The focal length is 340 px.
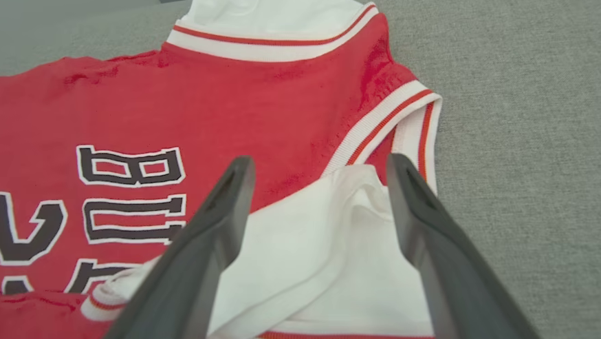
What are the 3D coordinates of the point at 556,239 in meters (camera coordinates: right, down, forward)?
(0.116, 0.032, 0.152)

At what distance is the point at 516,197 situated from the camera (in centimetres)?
16.3

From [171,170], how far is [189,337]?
0.148 m

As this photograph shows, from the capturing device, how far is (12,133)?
246 mm

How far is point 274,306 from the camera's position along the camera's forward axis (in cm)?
14.5

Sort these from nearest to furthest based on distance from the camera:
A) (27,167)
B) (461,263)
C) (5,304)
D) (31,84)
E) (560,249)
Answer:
(461,263), (560,249), (5,304), (27,167), (31,84)

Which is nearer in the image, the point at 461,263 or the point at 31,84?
the point at 461,263

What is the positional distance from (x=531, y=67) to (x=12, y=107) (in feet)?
1.223

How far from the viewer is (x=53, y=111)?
0.248 meters

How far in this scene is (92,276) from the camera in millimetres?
179

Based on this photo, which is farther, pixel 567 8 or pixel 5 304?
pixel 567 8

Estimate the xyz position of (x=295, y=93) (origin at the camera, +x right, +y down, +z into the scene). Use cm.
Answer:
(-0.3, -4.8, 20.9)

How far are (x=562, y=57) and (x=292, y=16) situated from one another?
0.177 m

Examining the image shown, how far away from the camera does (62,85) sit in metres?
0.253

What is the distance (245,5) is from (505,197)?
220mm

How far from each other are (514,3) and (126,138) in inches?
11.11

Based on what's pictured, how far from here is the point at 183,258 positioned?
0.074 m

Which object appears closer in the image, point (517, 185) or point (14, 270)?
point (517, 185)

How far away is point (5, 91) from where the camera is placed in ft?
0.902

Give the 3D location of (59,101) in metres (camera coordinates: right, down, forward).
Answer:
(-0.182, -0.051, 0.252)

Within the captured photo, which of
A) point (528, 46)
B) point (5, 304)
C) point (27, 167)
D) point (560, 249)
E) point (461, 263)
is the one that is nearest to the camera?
point (461, 263)

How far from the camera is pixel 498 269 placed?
0.496ft

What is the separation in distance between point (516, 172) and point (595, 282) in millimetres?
56
